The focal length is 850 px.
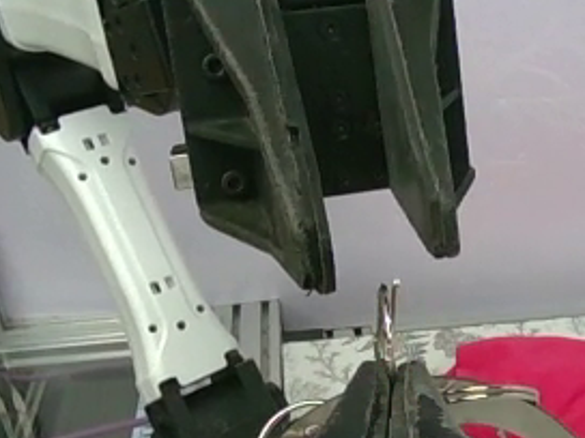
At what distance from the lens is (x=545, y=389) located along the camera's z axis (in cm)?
70.2

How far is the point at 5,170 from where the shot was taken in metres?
0.82

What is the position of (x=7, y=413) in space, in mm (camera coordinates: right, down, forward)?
(-260, 180, 798)

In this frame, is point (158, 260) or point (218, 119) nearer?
point (218, 119)

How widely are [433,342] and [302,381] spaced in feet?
0.45

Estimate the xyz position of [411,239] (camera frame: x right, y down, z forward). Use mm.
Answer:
(125, 22, 872)

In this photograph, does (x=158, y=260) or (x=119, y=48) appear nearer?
(x=119, y=48)

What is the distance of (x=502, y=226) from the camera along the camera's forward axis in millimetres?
864

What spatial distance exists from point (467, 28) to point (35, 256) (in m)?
0.48

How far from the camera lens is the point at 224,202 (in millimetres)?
223

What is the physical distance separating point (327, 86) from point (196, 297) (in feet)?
1.19

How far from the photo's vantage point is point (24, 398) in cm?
83.1

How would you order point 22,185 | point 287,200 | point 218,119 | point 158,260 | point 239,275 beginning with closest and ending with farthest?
point 287,200 < point 218,119 < point 158,260 < point 22,185 < point 239,275

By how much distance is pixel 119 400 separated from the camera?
0.82 metres

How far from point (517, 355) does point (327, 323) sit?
0.24 meters

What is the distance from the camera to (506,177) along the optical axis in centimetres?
84.1

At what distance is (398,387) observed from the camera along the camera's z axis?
12.6 cm

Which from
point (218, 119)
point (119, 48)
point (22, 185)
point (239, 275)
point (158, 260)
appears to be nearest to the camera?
point (218, 119)

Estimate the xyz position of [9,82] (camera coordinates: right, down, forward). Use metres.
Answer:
(-0.174, -0.084, 0.554)

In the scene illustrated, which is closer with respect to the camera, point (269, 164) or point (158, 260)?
point (269, 164)

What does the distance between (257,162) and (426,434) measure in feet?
0.42

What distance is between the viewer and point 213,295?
2.964ft

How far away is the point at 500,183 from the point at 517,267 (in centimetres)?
10.2
